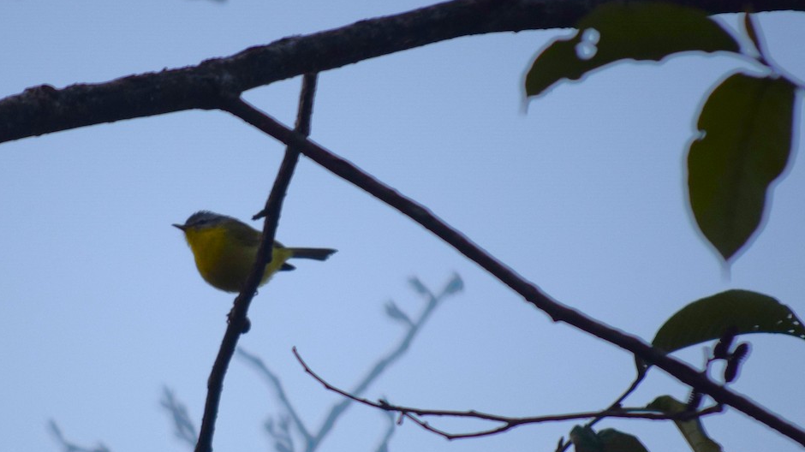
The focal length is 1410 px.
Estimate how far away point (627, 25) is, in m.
0.901
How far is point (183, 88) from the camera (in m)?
0.972
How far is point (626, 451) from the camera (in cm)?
103.5
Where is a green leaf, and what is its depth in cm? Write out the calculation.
Location: (625, 40)
Endpoints: (527, 71), (716, 22)
Size in pixels = sqrt((716 - 527)^2 + (71 - 22)^2) = 195 px
Actual size: about 12.5 cm
Distance from the camera = focal length * actual size / size in pixels = 1410 * 12.5 / 195 = 90.4 cm
